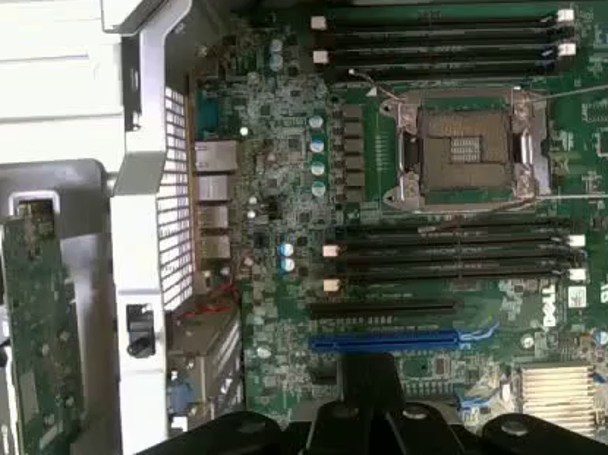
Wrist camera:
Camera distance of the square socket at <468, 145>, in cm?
About 35.1 cm from the camera.
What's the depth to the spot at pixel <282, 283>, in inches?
14.3 in.
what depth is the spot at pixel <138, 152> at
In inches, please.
8.8 in from the camera.
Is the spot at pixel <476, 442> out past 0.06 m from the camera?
yes
